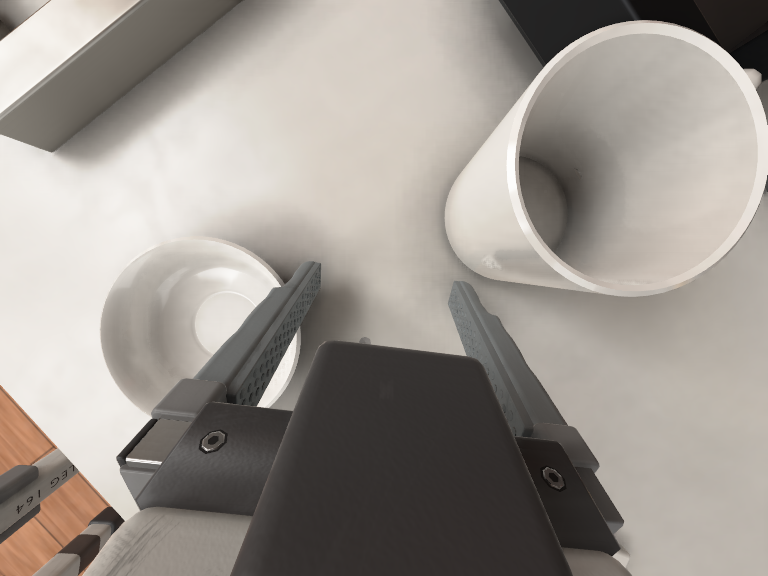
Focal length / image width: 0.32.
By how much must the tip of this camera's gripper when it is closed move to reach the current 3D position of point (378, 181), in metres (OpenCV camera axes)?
(-0.005, -0.069, 0.013)

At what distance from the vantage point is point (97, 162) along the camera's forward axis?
17.6 cm

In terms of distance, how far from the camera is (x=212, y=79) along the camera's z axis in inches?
6.89

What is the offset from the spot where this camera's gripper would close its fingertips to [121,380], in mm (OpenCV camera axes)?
(-148, 54, -17)

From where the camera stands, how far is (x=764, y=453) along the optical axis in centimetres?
20.2

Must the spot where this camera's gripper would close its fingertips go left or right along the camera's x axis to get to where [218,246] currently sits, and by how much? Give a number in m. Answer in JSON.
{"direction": "left", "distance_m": 0.092}

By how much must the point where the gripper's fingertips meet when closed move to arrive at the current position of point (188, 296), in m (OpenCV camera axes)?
(-0.127, 0.008, 0.005)

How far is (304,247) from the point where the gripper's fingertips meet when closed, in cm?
6.2

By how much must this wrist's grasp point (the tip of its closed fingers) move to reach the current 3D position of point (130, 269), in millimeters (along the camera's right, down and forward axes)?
(-139, -7, -22)

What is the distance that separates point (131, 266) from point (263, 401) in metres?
0.10

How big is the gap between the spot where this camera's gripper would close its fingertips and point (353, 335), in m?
0.05

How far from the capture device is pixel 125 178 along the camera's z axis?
0.18 m

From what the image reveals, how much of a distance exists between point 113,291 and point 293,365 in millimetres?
105

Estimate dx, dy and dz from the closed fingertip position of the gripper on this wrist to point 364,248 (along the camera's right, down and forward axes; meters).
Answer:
(-0.015, -0.024, 0.016)

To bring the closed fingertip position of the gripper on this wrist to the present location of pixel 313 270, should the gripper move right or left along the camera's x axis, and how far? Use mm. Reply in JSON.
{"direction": "left", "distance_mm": 41}

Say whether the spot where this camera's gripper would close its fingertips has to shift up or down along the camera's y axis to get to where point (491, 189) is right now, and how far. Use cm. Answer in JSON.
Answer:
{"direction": "up", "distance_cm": 3.5}

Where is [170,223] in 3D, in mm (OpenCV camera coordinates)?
(-142, -43, 180)

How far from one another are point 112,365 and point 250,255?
0.10 metres

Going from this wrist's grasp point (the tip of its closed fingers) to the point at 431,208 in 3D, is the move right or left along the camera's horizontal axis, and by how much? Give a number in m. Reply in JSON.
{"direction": "right", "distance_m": 0.031}

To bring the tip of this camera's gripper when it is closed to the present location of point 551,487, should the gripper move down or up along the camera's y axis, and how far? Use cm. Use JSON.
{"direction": "down", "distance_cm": 4.1}
